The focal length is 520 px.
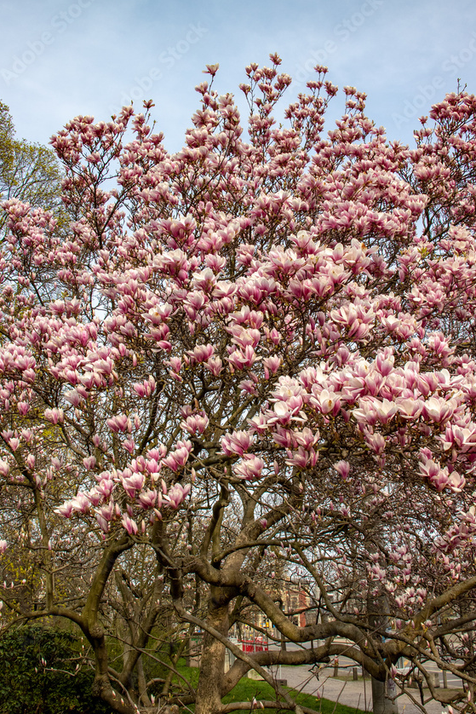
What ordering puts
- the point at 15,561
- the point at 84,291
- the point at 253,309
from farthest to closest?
the point at 15,561
the point at 84,291
the point at 253,309

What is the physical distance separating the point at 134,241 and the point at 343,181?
2310 millimetres

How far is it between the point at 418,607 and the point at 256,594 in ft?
12.2

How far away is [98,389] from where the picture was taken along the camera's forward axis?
3.49 m

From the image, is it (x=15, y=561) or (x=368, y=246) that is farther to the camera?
(x=15, y=561)

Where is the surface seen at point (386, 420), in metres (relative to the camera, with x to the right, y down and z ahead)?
(0.64, 0.28, 2.27)

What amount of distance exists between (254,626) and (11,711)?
16.4ft

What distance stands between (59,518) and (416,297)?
7.20 meters

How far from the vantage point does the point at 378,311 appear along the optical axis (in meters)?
3.52

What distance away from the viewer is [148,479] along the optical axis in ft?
9.73

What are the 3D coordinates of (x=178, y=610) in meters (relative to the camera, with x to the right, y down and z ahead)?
(-0.49, 2.06, 4.25)

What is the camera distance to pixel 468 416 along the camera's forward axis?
2362mm

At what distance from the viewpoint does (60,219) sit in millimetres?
12834

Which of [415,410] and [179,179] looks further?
[179,179]

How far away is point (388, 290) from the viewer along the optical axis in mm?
5180

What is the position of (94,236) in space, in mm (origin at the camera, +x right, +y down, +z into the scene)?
(-1832, -1545, 6693)

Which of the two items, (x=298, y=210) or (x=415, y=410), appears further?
(x=298, y=210)

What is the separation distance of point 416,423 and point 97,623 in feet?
11.8

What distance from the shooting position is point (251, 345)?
2.89 metres

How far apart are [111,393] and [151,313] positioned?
1.90 meters

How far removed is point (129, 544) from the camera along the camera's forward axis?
396 centimetres

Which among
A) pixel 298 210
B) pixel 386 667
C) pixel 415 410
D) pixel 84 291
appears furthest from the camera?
pixel 84 291

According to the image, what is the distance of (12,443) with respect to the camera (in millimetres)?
4291
